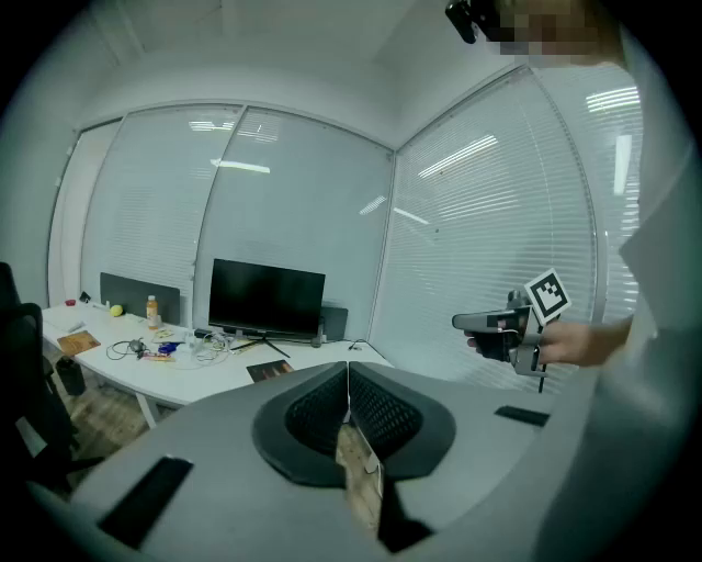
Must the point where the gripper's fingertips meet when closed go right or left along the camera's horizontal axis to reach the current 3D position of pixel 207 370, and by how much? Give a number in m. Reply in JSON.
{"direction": "left", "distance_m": 0.601}

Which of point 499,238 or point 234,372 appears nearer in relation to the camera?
point 499,238

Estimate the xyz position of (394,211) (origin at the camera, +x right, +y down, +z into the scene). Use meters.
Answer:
(0.340, -0.541, 1.199)

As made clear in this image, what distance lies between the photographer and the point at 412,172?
1.021 metres

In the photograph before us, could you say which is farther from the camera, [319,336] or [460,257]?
[319,336]

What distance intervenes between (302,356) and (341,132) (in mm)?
1630

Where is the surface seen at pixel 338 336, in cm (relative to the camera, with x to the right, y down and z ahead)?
(-8.3, 38.7, 112.1)

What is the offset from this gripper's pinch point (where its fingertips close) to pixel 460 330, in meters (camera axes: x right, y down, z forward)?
(0.464, 0.161, 0.510)

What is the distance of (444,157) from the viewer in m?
0.758

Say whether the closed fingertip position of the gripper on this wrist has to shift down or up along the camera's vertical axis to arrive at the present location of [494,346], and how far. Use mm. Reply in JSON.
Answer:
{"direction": "down", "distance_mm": 64}

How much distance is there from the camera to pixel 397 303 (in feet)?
3.416

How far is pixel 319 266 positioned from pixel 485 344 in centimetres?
97.7

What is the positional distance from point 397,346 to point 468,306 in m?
0.515

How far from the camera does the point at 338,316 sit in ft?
3.633

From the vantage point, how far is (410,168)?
3.432 feet

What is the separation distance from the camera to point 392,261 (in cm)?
115.7

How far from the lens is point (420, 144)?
37.51 inches

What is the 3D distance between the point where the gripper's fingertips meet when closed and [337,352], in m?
0.942

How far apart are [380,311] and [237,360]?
3.108 feet

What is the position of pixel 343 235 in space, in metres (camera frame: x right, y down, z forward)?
(-0.045, -0.320, 1.130)

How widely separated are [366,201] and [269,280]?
0.893 meters

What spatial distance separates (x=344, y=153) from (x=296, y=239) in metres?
0.781

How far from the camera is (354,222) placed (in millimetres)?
1153

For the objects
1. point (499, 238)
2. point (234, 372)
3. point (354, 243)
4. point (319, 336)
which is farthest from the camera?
point (354, 243)

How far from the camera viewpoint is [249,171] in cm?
85.6

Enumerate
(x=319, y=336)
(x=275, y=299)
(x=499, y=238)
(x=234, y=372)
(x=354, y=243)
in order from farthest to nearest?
(x=354, y=243)
(x=319, y=336)
(x=275, y=299)
(x=234, y=372)
(x=499, y=238)

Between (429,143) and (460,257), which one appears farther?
(429,143)
